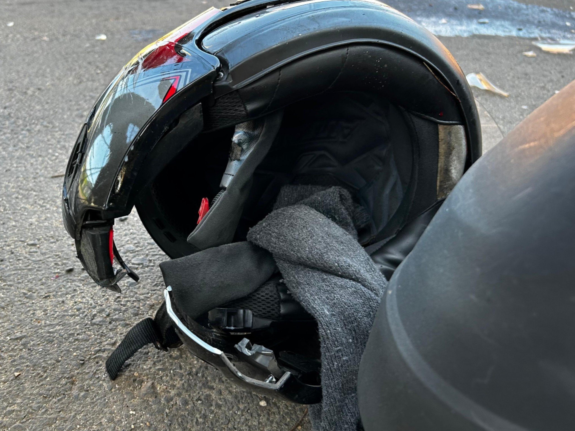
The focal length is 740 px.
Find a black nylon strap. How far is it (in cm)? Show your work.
Position in the image: (143, 338)
Opposite edges: (106, 366), (170, 320)
Apparent size = sqrt((170 - 106)**2 + (366 - 320)**2) = 79 px
True size ~ 5.5 cm
Depth = focal length * true size / apparent size = 740 * 5.5 / 79 = 51.5 cm
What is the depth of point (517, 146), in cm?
32.3
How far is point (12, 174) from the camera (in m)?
0.737
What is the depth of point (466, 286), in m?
0.319
